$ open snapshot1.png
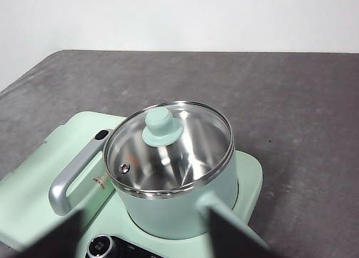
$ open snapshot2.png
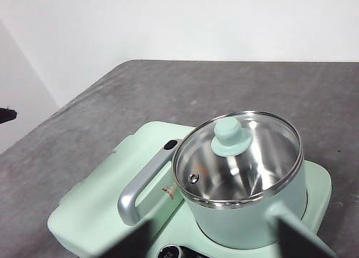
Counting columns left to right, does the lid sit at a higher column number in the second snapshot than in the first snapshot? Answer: Yes.
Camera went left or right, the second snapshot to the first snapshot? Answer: Right.
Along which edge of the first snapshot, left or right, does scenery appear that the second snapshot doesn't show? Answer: Right.
